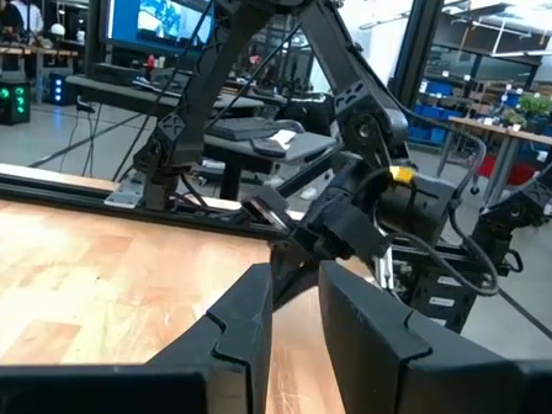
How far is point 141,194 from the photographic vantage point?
2.319 feet

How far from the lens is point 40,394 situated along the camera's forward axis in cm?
3.5

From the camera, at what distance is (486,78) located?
5.083m

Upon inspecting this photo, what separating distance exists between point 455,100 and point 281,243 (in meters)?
5.395

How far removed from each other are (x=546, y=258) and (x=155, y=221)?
12.756 ft

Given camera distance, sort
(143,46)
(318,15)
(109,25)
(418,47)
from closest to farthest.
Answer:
(318,15)
(418,47)
(109,25)
(143,46)

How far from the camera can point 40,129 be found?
13.881ft

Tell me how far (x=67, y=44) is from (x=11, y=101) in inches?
50.72

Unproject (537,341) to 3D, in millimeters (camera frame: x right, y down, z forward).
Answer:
(1408, 727, 2213)

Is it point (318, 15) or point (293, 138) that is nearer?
point (318, 15)

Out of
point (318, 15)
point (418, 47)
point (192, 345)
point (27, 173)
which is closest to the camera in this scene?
point (192, 345)

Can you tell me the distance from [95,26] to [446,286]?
120.2 cm

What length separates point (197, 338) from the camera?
0.065m

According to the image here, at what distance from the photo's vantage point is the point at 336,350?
3.54 inches

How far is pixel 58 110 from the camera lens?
204.02 inches

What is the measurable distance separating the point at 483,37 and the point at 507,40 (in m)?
0.265

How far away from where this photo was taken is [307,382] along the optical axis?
38.2 cm

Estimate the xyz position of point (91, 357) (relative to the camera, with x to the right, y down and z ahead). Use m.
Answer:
(-0.167, 0.137, 0.351)

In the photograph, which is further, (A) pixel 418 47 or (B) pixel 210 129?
(B) pixel 210 129

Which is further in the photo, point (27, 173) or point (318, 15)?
point (27, 173)

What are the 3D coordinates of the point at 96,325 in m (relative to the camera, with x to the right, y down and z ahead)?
(-0.181, 0.120, 0.393)

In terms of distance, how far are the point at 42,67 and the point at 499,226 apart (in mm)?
5668

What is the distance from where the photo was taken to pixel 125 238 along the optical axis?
1.919ft
